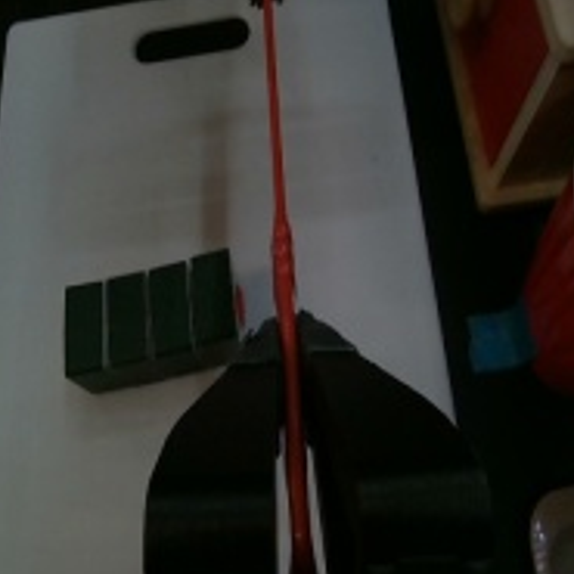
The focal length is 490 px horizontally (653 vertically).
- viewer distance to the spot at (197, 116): 32.5 cm
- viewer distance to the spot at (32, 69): 34.5 cm
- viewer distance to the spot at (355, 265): 28.9 cm
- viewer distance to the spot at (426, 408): 8.6 cm
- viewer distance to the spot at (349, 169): 30.8 cm
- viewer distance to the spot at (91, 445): 26.8 cm
